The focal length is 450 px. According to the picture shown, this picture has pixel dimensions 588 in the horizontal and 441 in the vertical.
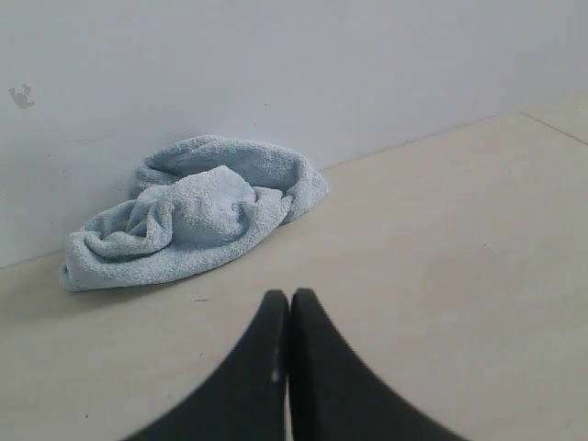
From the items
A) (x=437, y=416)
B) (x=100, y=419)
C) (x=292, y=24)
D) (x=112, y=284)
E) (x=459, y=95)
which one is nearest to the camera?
(x=437, y=416)

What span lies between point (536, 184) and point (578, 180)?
0.131 ft

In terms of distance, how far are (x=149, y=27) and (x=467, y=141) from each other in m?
0.448

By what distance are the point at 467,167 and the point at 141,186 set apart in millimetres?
437

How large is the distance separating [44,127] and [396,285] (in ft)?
1.647

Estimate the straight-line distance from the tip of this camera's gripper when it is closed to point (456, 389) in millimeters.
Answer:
245

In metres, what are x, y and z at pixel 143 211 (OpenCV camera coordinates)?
(-0.184, 0.012, 0.563)

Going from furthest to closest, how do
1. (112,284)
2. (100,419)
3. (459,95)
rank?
(459,95)
(112,284)
(100,419)

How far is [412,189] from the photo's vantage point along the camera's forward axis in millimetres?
562

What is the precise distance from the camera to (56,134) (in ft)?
2.031

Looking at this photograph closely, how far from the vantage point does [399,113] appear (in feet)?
2.170

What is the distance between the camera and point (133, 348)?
44.8cm

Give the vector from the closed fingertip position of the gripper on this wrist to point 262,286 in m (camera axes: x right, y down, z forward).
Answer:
(-0.031, 0.057, 0.354)

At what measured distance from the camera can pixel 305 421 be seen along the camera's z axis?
70mm

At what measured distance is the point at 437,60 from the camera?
0.628 m

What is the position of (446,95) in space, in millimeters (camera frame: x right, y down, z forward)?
(222, -154, 656)

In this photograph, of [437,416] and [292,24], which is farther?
[292,24]

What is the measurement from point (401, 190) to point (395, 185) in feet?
0.057

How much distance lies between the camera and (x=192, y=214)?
0.520 m

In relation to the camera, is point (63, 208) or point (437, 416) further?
point (63, 208)

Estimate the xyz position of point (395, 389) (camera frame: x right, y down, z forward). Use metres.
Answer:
(0.074, 0.134, 0.327)

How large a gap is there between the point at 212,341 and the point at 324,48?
39.6 cm

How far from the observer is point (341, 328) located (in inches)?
15.42

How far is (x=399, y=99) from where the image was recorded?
0.651 meters

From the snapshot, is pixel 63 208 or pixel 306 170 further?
pixel 63 208

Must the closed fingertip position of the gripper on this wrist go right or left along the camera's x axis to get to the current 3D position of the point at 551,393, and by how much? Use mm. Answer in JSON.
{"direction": "right", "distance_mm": 168}

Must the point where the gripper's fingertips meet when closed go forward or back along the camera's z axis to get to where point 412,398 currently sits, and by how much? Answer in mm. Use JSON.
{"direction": "forward", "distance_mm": 197}
